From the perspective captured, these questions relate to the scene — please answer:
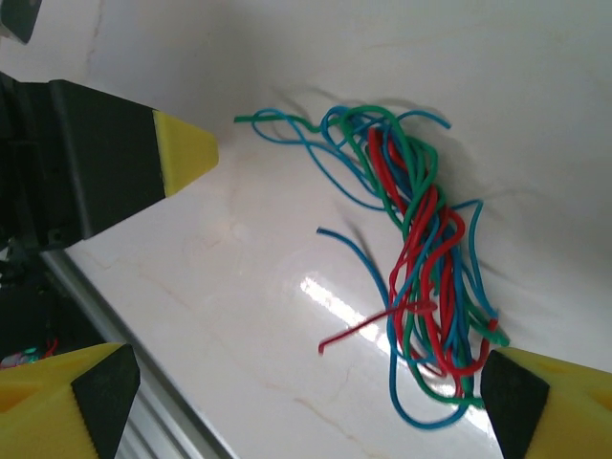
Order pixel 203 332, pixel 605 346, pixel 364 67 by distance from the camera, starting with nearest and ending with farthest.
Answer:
pixel 605 346 < pixel 364 67 < pixel 203 332

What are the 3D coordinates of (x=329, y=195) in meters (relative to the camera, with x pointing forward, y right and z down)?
(0.198, 0.013, -0.018)

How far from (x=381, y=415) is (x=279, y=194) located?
127 millimetres

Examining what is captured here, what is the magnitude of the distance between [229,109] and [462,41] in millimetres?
137

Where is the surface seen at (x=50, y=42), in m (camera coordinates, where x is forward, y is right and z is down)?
(0.364, -0.248, -0.183)

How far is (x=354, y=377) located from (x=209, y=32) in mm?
228

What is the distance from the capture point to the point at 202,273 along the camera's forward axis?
251mm

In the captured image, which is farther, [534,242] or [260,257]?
[260,257]

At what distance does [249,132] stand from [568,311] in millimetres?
182

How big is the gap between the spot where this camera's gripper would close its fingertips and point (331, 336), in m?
0.108

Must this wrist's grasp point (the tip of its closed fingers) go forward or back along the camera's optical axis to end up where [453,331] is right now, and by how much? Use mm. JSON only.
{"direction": "forward", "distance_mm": 57}

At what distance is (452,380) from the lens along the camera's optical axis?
6.52 inches

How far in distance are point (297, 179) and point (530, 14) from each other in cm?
12.5

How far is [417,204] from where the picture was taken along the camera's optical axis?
0.512 ft

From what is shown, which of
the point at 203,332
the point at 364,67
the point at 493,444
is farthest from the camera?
the point at 203,332

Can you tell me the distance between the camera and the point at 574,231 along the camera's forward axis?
0.141 meters

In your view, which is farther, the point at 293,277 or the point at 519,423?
the point at 293,277

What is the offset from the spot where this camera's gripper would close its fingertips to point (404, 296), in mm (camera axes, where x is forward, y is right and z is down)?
(67, 42, -5)

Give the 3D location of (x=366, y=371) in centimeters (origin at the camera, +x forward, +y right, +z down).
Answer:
(18.8, 3.1, 7.1)

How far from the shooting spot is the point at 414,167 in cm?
16.1

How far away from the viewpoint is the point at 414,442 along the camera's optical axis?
0.574 feet

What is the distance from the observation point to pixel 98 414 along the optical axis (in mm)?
79

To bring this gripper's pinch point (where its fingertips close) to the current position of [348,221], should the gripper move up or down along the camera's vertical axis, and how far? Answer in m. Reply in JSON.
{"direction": "up", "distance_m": 0.038}

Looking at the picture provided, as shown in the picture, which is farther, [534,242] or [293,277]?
[293,277]

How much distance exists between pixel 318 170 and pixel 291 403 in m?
0.132

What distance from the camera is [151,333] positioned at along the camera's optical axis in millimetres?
283

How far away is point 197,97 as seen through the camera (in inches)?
9.88
